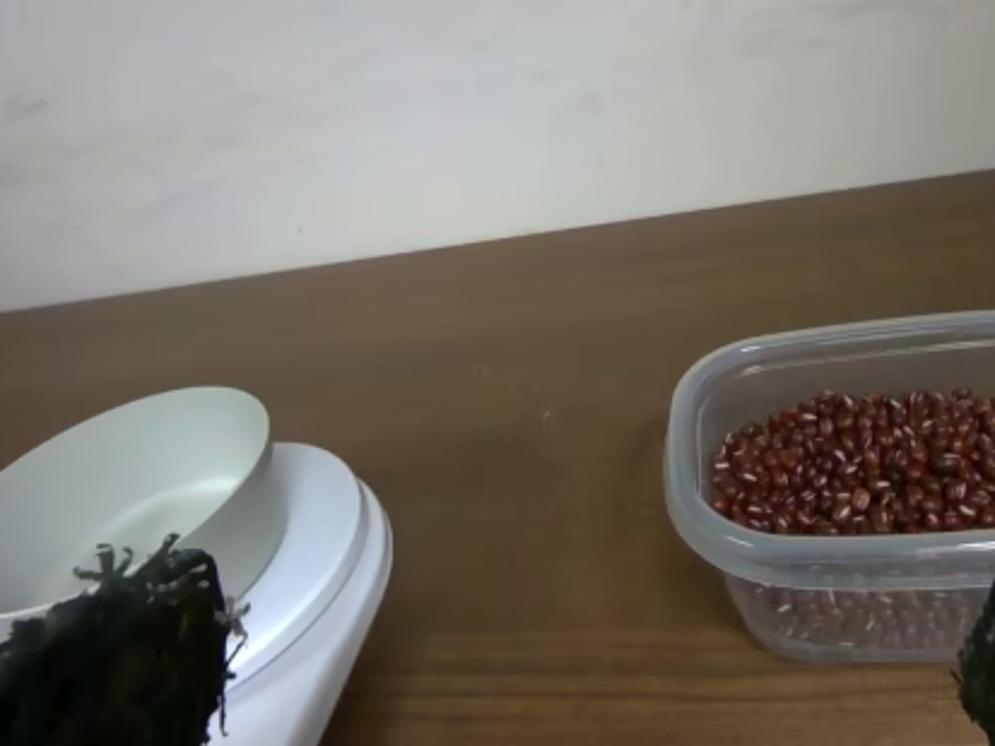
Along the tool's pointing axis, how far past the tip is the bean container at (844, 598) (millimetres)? The axial distance from the jaws to the bean container at (844, 598) is 102 mm.
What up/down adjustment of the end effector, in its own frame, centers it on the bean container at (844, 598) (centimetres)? In gripper coordinates, the vertical correction needed to align with the bean container at (844, 598) is 10.0 cm down.
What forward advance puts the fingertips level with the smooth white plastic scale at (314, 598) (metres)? Depth-wise, along the approach, the smooth white plastic scale at (314, 598) lies in front of the fingers by 0.143 m.
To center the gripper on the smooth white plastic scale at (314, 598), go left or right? Relative to the gripper, the smooth white plastic scale at (314, 598) is on the left.
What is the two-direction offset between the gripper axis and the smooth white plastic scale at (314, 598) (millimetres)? To center the smooth white plastic scale at (314, 598) on the tool axis, the gripper moves 109 mm to the left and 143 mm down.
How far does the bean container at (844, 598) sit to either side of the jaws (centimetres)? Taken left-right from the claw, the bean container at (844, 598) is located 6.8 cm to the right.
